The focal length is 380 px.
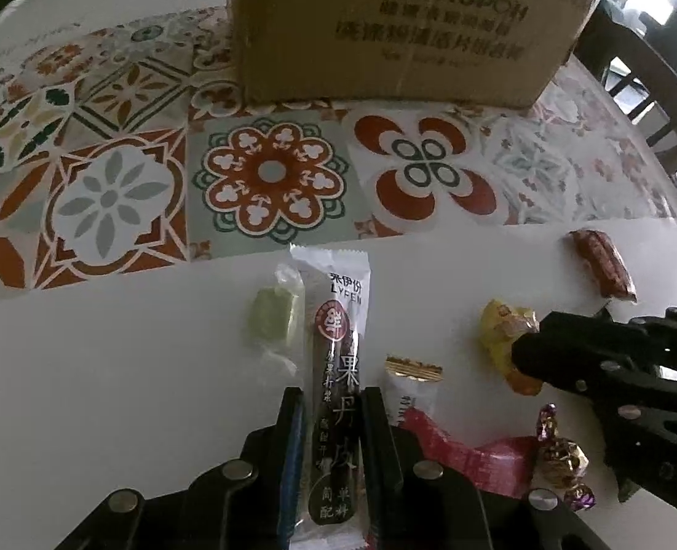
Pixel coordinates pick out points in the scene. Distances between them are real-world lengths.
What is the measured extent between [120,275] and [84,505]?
10.7 cm

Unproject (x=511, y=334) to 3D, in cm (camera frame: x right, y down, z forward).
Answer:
(7.7, 2.5, 15.4)

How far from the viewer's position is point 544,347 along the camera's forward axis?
130 millimetres

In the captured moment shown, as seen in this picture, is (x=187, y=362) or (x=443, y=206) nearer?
(x=187, y=362)

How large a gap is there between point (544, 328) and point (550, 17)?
0.203 metres

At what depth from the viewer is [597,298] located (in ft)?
0.646

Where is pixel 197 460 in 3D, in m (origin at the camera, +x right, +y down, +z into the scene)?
(-0.056, 0.072, 0.129)

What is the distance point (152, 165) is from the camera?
7.45 inches

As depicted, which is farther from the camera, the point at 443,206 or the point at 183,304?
the point at 443,206

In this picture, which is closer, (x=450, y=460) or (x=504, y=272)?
(x=450, y=460)

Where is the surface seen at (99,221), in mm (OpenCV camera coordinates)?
(-124, -30, 169)

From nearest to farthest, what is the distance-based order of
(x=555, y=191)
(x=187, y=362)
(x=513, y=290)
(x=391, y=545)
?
(x=391, y=545) < (x=187, y=362) < (x=513, y=290) < (x=555, y=191)

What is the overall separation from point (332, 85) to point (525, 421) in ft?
0.717

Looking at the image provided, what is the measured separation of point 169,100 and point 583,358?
268mm

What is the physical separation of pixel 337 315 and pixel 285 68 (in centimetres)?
15.6

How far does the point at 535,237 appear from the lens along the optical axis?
0.680ft

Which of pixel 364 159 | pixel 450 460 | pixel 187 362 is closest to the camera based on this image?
pixel 450 460

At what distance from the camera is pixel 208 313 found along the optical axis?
15.7 cm

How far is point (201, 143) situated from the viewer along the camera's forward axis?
0.201 metres

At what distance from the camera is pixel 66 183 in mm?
177

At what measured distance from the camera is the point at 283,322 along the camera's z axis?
0.155m

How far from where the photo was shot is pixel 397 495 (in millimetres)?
72

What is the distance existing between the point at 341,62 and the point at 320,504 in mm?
222
